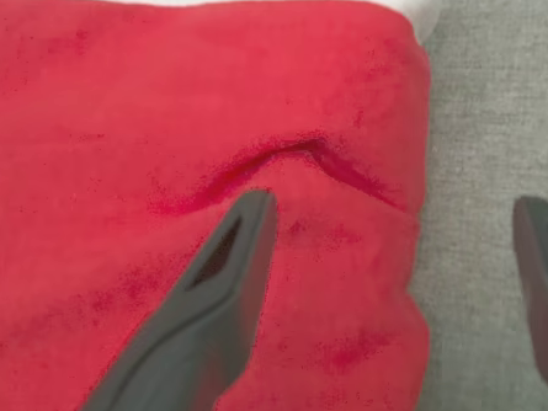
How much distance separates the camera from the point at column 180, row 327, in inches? 3.2 inches
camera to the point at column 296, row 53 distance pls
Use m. 0.131 metres
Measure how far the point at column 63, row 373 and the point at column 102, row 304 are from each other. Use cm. 1.6 centimetres
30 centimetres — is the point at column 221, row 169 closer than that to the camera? yes
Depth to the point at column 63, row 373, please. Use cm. 13.6 centimetres
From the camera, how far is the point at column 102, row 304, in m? 0.136 metres
